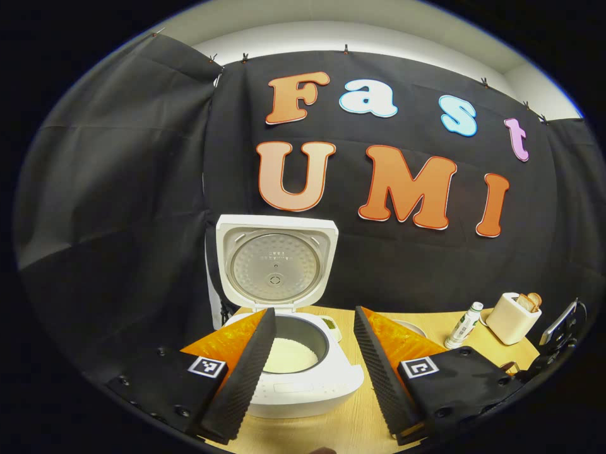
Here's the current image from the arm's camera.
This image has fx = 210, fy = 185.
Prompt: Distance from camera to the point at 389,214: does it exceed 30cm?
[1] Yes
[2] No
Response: [1]

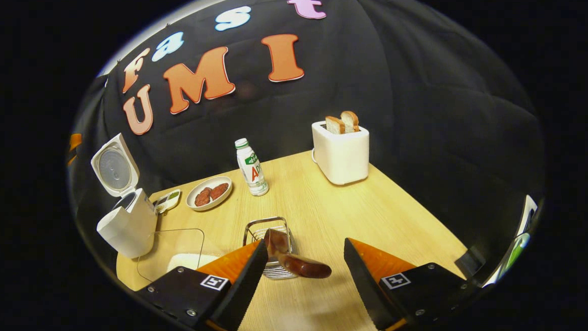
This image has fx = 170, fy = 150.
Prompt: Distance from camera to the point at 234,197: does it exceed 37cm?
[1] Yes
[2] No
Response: [1]

